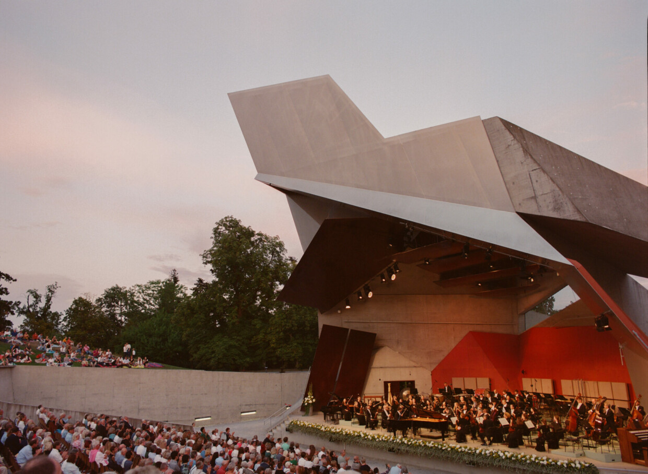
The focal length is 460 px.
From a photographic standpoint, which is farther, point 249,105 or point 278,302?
point 278,302

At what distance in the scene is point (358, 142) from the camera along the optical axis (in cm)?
1444

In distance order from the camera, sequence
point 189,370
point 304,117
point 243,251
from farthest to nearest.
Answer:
point 243,251
point 189,370
point 304,117

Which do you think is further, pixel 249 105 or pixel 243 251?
pixel 243 251

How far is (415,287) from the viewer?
23.6 metres

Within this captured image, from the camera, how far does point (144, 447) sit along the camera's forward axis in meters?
9.41

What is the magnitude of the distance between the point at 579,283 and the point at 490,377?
11.2 metres

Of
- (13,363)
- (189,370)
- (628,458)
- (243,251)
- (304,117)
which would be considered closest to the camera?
(628,458)

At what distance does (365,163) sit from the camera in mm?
14227

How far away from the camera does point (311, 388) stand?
21078 millimetres

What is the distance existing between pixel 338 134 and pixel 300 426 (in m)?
11.6

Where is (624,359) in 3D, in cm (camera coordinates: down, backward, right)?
(428, -1591, 1050)

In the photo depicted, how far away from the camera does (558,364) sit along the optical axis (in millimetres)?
19531

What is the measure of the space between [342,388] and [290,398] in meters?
6.00

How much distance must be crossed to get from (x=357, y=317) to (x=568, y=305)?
9711mm

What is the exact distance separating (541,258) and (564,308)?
812 centimetres

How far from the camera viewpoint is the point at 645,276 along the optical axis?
17.0 meters

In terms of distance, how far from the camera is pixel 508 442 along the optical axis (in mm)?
12922

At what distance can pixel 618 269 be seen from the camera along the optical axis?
16.7 m

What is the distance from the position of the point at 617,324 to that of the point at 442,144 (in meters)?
6.77

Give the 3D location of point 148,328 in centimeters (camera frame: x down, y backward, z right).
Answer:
(722, -3588, -1381)

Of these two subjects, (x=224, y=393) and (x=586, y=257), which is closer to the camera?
(x=586, y=257)

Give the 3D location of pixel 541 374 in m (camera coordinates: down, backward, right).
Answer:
(6.15, -20.41, 9.75)
